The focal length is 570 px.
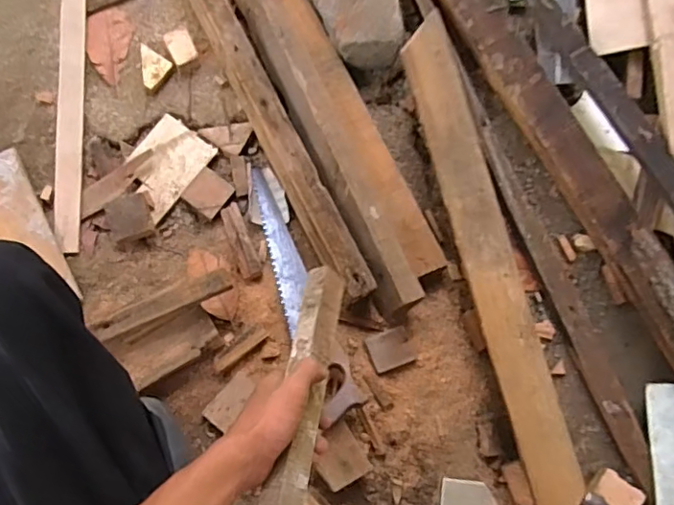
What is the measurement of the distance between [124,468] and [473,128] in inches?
28.51

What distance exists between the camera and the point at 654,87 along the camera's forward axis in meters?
0.974

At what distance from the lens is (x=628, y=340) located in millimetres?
878

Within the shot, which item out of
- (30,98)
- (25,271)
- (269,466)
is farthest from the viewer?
(30,98)

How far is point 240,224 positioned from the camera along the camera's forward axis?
2.800 feet

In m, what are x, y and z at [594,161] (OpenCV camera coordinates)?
(0.344, -0.115, 0.887)

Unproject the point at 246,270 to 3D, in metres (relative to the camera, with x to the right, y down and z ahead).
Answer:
(-0.134, 0.030, 0.829)

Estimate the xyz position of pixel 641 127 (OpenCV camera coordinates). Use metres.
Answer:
(0.409, -0.161, 0.908)

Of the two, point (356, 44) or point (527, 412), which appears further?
point (356, 44)

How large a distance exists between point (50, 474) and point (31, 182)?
24.57 inches

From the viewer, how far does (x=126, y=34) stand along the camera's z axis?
0.940 meters

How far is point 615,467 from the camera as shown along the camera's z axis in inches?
32.28

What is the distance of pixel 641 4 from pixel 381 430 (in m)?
0.740

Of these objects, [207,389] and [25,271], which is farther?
[207,389]

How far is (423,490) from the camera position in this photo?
2.553ft

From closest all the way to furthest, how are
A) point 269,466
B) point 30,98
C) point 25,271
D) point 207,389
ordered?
point 25,271 < point 269,466 < point 207,389 < point 30,98

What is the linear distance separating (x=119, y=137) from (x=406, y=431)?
61.7 cm

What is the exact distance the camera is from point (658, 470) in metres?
0.799

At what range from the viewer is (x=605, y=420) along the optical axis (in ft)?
2.714

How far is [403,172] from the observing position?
92.6 centimetres

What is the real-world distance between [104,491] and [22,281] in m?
0.150

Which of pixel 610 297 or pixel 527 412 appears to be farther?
pixel 610 297

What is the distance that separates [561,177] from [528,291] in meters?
0.168
